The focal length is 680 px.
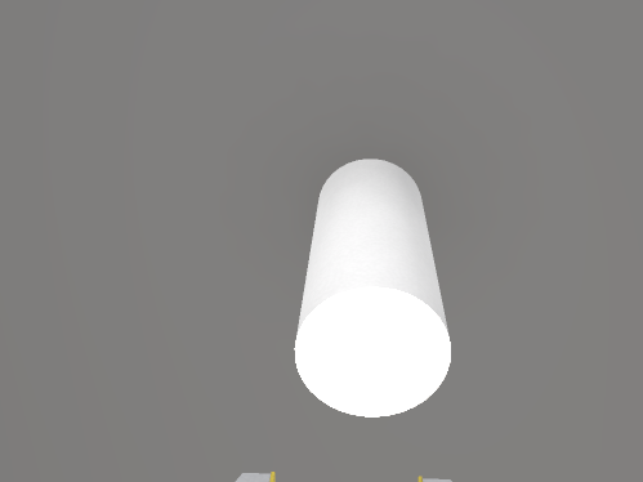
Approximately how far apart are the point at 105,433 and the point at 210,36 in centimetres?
14.0

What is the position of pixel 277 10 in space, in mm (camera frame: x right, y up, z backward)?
(-11, 59, -171)

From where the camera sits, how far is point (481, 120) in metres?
0.18

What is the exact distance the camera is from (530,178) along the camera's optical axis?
0.19m

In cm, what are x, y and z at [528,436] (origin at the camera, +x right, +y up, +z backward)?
(7.0, -6.6, -22.7)

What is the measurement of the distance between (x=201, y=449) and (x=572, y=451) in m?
0.13

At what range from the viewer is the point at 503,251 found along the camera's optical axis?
0.20 meters

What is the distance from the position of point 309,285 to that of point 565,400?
0.403 ft

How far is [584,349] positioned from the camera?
211mm

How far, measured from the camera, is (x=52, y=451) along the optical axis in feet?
0.79

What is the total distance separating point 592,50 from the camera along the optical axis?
171 millimetres

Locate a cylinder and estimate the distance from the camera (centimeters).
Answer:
(371, 295), 12.3 centimeters

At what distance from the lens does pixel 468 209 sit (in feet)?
0.63

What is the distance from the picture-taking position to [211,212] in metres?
0.20
